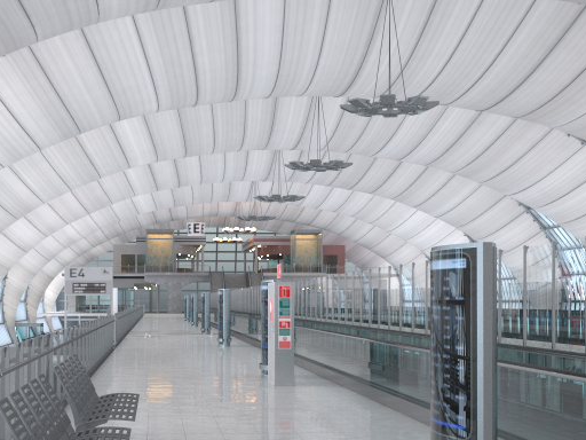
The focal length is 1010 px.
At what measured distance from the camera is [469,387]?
706cm

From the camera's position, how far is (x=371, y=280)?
23.1 meters

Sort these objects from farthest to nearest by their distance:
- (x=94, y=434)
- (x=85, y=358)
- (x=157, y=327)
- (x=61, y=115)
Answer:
(x=157, y=327) > (x=61, y=115) > (x=85, y=358) > (x=94, y=434)

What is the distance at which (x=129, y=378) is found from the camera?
1901cm

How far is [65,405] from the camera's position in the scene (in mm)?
13938

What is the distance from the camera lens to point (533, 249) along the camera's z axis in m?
13.3

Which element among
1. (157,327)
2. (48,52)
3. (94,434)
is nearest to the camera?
(94,434)

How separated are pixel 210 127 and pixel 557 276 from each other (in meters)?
52.9

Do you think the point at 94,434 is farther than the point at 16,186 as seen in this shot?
No

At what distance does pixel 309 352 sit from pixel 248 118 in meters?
43.2

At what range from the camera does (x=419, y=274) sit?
18940mm

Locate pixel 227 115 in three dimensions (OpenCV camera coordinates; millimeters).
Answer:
(-4110, -6455, 63351)

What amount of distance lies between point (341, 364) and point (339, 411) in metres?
4.77

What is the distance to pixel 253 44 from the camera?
45.3m

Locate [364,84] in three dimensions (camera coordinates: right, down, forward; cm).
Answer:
(342, -653, 5021)

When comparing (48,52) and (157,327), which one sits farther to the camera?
(157,327)

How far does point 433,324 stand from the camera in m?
7.60

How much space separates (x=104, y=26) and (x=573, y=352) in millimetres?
34165

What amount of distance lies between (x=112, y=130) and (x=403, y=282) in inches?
1750

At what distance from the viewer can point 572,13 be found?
44.6 metres

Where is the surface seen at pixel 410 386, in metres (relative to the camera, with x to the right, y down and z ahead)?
(1.54, 2.19, 13.38)

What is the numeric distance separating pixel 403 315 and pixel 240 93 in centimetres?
3158

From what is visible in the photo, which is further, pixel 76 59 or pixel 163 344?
pixel 76 59
